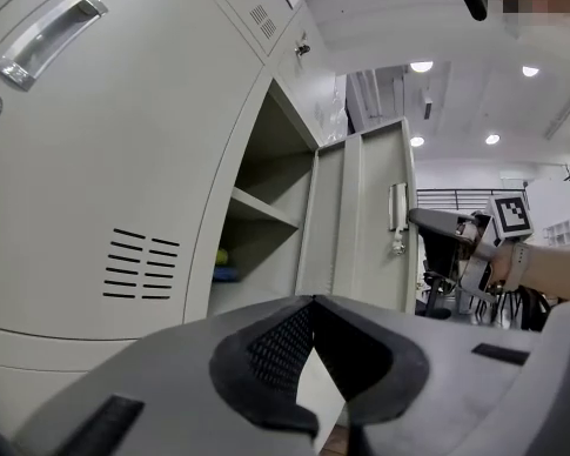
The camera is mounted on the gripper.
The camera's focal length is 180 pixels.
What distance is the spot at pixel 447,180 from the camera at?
~453.3 centimetres
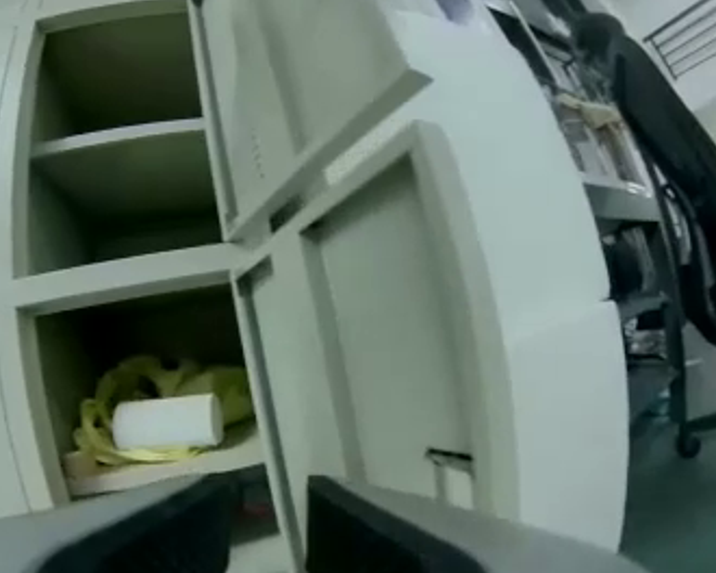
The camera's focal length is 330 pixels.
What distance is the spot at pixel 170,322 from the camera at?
~60.3 centimetres
